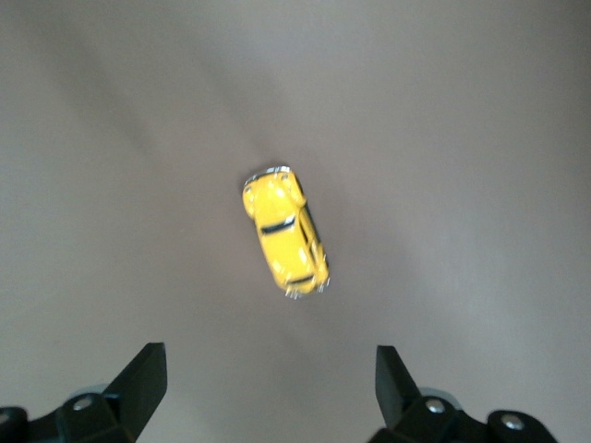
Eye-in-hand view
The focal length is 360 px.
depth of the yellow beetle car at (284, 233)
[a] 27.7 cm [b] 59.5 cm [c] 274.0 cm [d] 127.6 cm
a

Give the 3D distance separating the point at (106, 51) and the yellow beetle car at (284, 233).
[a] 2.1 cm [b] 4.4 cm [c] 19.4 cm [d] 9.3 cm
c

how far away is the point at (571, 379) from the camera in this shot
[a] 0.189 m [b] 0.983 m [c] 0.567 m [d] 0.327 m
d

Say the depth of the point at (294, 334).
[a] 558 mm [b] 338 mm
b

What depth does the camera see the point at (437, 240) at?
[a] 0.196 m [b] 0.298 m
b

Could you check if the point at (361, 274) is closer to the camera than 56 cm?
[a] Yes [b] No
a

